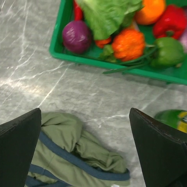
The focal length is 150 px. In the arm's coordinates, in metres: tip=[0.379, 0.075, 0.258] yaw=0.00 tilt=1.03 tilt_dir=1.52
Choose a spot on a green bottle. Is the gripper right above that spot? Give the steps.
Green bottle: at (181, 122)
Going straight down, the gripper lands at: (82, 114)
Offset right in the image ≈ 0.191 m
Offset up in the image ≈ -0.017 m
Image right, in the arm's axes = (cos(yaw), sin(yaw)) = (cos(0.00), sin(0.00)) = (1.000, 0.000)
Image up, in the arm's axes = (-sin(yaw), cos(yaw)) = (0.000, 1.000)
Move = offset right × image right + offset up × image up = 0.191 × (1.000, 0.000) + (-0.017) × (0.000, 1.000) = (0.191, -0.017) m
Goal = tip + move = (0.379, 0.075) + (0.191, -0.017) = (0.570, 0.058) m
Length of the move = √(0.191² + (-0.017)²) = 0.192 m
Lined up (within 0.02 m)? 0.192 ≥ 0.02, so no
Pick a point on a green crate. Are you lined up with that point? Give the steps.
Green crate: at (126, 71)
Going straight down, the gripper lands at: (82, 114)
Offset right in the image ≈ 0.102 m
Offset up in the image ≈ 0.097 m
Image right, in the arm's axes = (cos(yaw), sin(yaw)) = (cos(0.00), sin(0.00)) = (1.000, 0.000)
Image up, in the arm's axes = (-sin(yaw), cos(yaw)) = (0.000, 1.000)
Move = offset right × image right + offset up × image up = 0.102 × (1.000, 0.000) + 0.097 × (0.000, 1.000) = (0.102, 0.097) m
Goal = tip + move = (0.379, 0.075) + (0.102, 0.097) = (0.481, 0.172) m
Length of the move = √(0.102² + 0.097²) = 0.141 m
Lined up (within 0.02 m)? 0.141 ≥ 0.02, so no
